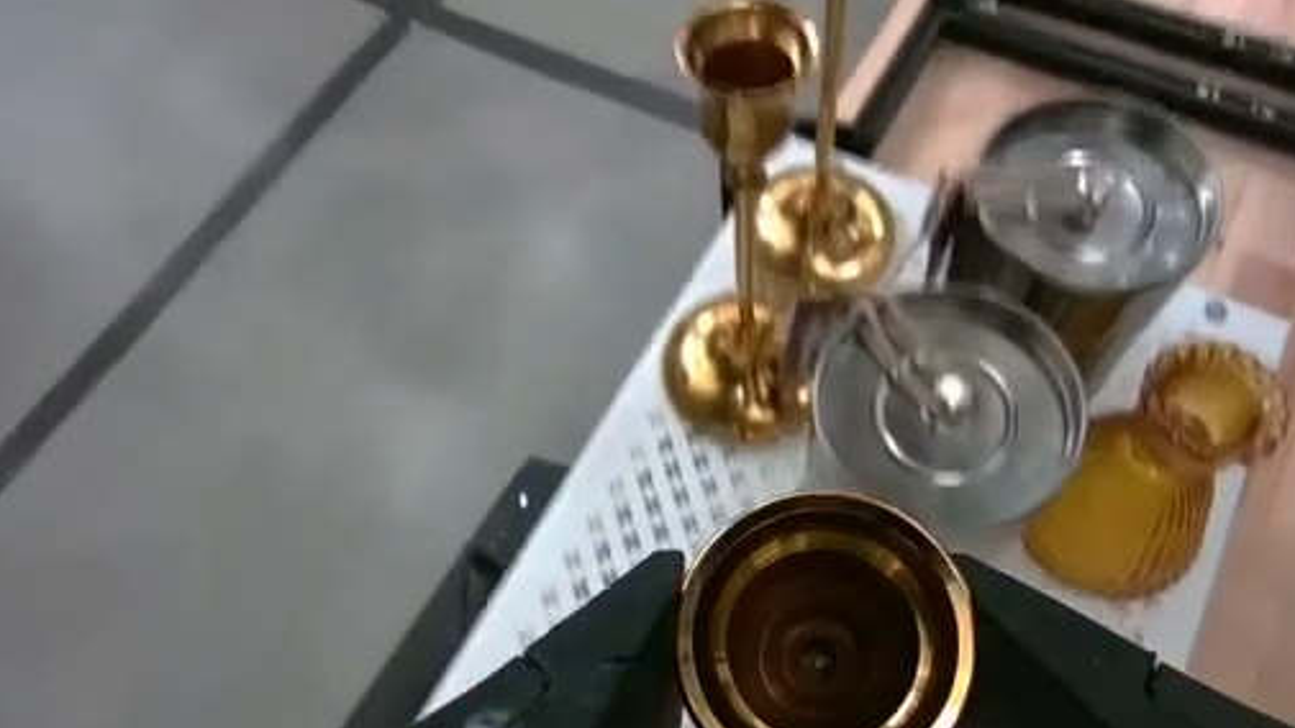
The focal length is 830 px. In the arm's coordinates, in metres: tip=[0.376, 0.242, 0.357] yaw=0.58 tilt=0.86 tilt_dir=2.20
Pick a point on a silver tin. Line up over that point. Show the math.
Silver tin: at (970, 467)
Spot straight below the gripper: (815, 606)
Offset right in the picture ≈ 0.048 m
Offset up in the picture ≈ 0.073 m
Picture right, in the arm's axes = (cos(yaw), sin(yaw)) = (cos(0.58), sin(0.58)) = (0.836, 0.548)
Picture up, in the arm's axes = (-sin(yaw), cos(yaw)) = (-0.548, 0.836)
Move = offset right * picture right + offset up * picture up = 0.048 * (0.836, 0.548) + 0.073 * (-0.548, 0.836) = (0.000, 0.087) m
New position = tip + move = (0.376, 0.242) + (0.000, 0.087) = (0.376, 0.329) m
Distance to move = sqrt(0.000^2 + 0.087^2) = 0.087 m
Lined up already (within 0.02 m)? 0.087 >= 0.02, so no
